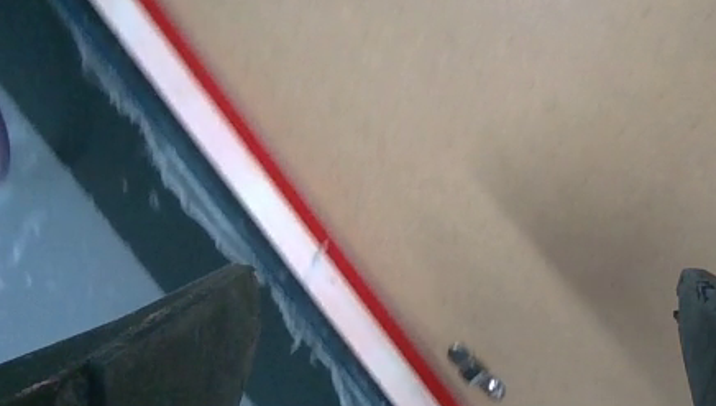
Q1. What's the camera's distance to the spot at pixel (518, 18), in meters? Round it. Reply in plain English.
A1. I'd estimate 0.19 metres.

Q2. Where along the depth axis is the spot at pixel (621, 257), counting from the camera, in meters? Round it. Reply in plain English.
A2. About 0.19 metres from the camera.

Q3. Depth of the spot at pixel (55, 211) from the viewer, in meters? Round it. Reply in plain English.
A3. Looks like 0.33 metres.

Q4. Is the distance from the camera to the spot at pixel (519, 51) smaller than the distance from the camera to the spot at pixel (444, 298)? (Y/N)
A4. Y

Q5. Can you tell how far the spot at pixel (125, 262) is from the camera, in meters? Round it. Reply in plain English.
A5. Looks like 0.31 metres.

